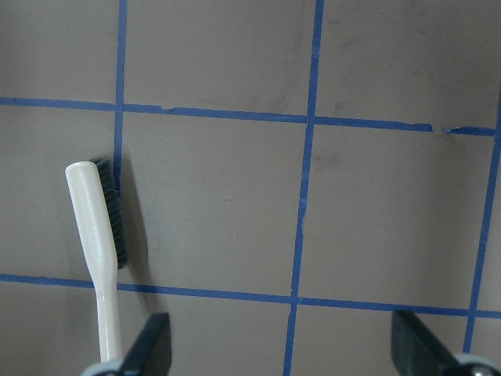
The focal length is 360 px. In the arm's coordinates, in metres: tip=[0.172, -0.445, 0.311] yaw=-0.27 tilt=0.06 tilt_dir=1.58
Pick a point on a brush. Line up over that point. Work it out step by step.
Brush: at (92, 192)
Where the gripper would land: (267, 222)
Error right in the image ≈ -0.202 m
Error up in the image ≈ 0.048 m
Image right, in the arm's axes = (cos(yaw), sin(yaw)) = (cos(-0.27), sin(-0.27)) = (0.964, -0.267)
Image up, in the arm's axes = (-sin(yaw), cos(yaw)) = (0.267, 0.964)
Move = error right × image right + error up × image up = -0.202 × (0.964, -0.267) + 0.048 × (0.267, 0.964) = (-0.182, 0.100) m
Target = tip + move = (0.172, -0.445) + (-0.182, 0.100) = (-0.010, -0.345) m
Distance to move = √((-0.182)² + 0.100²) = 0.208 m
Already lined up (within 0.02 m)? 0.208 ≥ 0.02, so no
